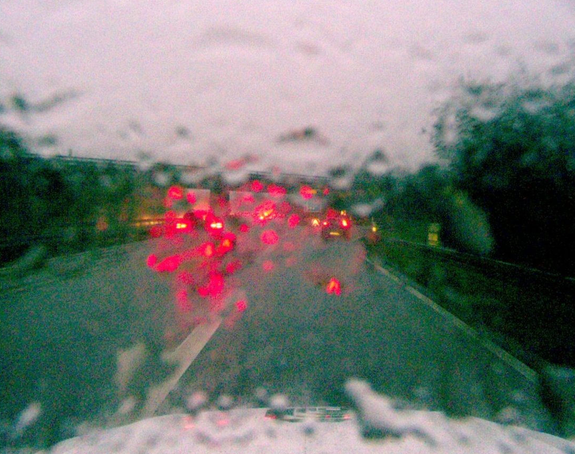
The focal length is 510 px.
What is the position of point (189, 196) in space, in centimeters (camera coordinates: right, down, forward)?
(-329, -104, 1743)

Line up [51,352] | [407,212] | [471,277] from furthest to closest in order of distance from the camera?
[407,212]
[471,277]
[51,352]

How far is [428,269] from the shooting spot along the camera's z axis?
1285 cm

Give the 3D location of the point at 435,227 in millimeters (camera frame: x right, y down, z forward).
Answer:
(3727, -4, 12698)

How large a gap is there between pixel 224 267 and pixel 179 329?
430 inches

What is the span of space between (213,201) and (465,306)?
11286mm

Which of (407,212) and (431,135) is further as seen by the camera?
(431,135)

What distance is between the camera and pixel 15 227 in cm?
1833

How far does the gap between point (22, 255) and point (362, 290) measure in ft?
42.2

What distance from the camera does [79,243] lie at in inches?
878

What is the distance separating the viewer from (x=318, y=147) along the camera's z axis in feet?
244

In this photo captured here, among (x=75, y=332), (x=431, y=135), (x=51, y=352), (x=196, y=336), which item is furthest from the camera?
(x=431, y=135)

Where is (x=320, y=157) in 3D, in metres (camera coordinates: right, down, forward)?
(4.98, -10.14, 74.79)

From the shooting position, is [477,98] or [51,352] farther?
[477,98]

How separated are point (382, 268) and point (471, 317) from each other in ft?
22.3

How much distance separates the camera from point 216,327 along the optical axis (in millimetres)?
7002

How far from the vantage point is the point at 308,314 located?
24.9 ft

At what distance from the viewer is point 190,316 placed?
7672 millimetres

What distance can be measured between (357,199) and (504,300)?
51.1m

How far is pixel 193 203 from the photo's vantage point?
17563mm

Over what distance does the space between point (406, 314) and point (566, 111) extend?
24340 mm

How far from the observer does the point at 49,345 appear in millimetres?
6033

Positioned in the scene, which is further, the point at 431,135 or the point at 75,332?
the point at 431,135
